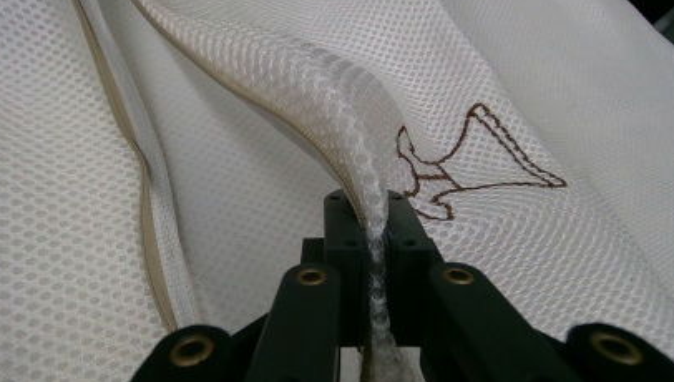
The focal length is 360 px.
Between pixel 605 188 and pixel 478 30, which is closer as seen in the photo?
pixel 605 188

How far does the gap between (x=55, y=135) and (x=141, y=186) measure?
4.3 centimetres

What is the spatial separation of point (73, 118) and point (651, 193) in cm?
32.6

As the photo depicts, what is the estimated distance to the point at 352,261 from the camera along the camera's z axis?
0.256 ft

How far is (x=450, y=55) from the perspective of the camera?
0.688ft

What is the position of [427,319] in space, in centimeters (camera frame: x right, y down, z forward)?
(1.8, 2.6, 7.1)

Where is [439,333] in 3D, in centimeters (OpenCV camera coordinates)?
(1.9, 2.6, 6.6)

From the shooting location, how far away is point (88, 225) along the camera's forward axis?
13.6cm

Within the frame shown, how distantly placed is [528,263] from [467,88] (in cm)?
10.0

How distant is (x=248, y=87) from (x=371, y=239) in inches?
3.27

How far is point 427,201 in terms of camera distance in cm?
17.6

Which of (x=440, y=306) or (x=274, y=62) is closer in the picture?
(x=440, y=306)

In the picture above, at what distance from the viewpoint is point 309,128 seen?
0.369ft

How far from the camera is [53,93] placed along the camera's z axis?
15.6cm

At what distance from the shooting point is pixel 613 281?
157 millimetres

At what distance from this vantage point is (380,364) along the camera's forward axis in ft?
0.271

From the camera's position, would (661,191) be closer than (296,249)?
No

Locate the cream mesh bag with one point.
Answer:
(188, 100)
